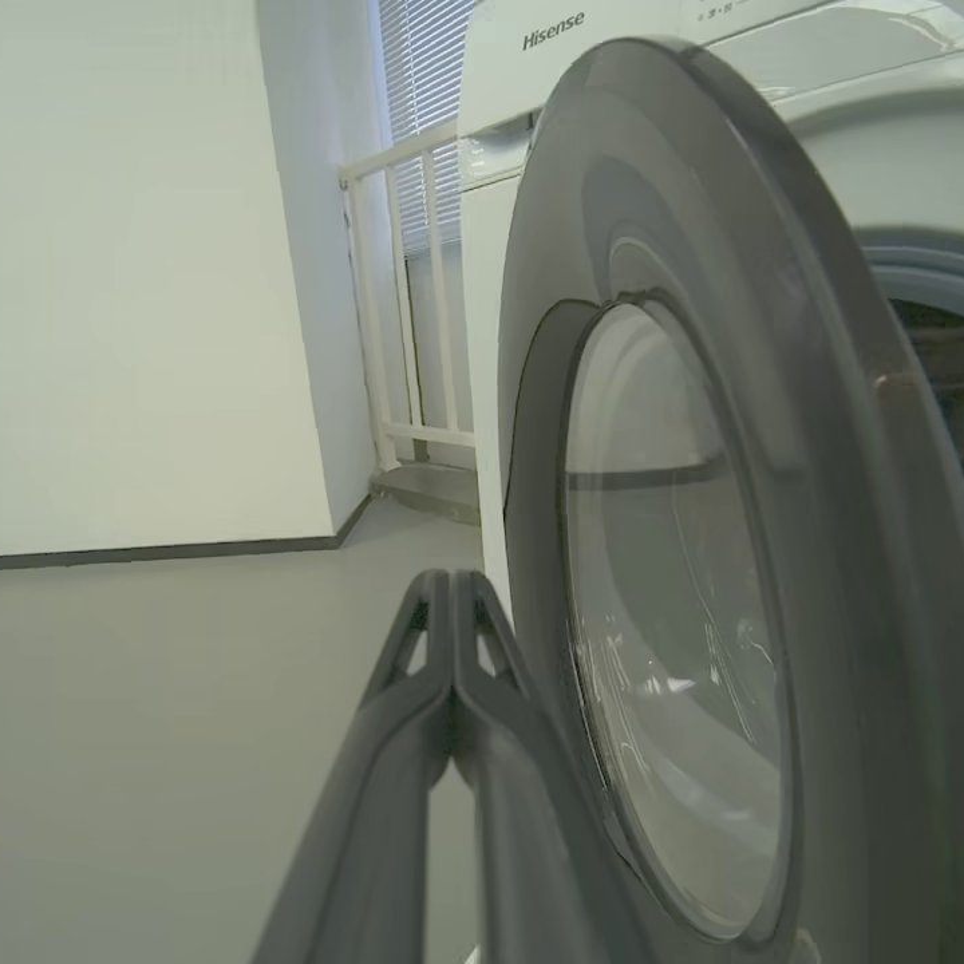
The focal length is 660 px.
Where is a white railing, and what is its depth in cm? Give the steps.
Pixel: (410, 426)
Endpoints: (396, 143), (415, 441)
Span in pixels = √((415 − 396)² + (441 − 143)²) = 299 px
Actual span ≈ 81.3 cm
Distance = focal length × actual span / span in pixels = 660 × 81.3 / 299 = 179.5 cm
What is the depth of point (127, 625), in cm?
139.0
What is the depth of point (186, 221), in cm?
145.3
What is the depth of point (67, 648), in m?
1.30
